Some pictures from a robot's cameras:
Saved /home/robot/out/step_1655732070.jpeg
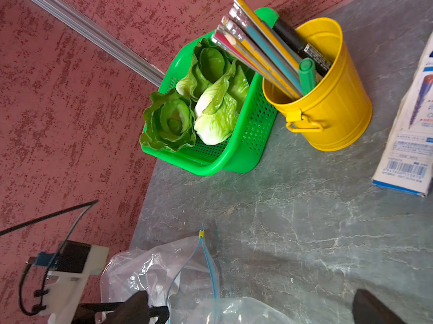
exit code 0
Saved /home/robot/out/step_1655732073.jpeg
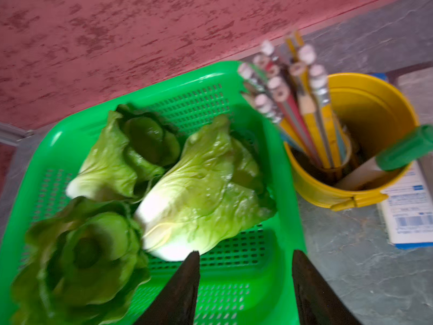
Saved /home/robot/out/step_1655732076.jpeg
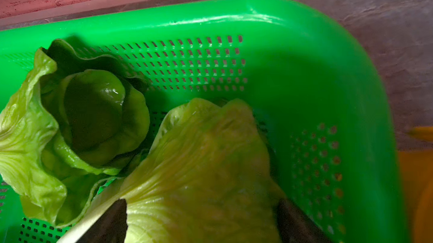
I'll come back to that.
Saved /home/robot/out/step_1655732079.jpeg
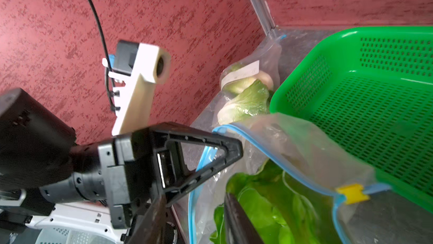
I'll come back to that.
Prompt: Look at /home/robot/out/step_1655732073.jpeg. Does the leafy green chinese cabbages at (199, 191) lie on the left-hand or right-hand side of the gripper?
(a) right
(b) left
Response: b

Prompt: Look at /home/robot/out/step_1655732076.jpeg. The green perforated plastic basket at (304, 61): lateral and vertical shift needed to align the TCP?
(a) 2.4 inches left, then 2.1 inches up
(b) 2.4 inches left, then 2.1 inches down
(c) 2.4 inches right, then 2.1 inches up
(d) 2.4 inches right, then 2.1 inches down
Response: c

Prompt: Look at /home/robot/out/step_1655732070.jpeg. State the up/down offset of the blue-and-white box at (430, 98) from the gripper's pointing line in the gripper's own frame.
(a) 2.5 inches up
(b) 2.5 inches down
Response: a

